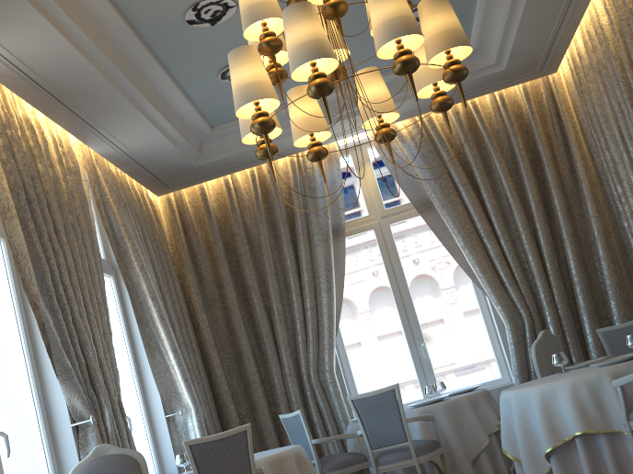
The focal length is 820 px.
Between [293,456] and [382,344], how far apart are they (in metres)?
9.96

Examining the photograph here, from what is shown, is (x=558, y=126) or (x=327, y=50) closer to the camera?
(x=327, y=50)

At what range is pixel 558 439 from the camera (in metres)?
5.89

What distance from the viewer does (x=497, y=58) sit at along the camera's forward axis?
8859mm

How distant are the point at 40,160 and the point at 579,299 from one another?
19.4ft

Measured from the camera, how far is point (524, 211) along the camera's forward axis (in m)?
9.69

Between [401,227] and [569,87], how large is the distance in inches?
280

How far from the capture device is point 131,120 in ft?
24.7

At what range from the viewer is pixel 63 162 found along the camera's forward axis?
723 centimetres

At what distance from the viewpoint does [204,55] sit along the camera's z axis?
286 inches

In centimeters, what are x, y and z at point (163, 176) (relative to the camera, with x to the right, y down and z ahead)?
(-176, -69, 933)

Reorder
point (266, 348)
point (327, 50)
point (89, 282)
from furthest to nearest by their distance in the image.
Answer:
point (266, 348) > point (89, 282) > point (327, 50)

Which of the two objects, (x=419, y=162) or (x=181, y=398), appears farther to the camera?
(x=419, y=162)

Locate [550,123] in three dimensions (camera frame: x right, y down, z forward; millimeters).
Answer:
(2743, -1330, 9827)

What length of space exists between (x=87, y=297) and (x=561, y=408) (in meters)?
3.75

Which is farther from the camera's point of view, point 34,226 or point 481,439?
point 481,439

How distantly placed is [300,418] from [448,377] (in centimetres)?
871

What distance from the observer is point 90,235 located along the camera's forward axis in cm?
725

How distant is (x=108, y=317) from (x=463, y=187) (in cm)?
455

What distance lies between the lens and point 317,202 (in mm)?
9749

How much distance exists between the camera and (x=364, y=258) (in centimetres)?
1654

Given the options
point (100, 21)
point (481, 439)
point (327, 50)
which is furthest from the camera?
point (481, 439)

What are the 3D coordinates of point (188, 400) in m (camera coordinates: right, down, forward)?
(-1.32, 1.69, 8.28)
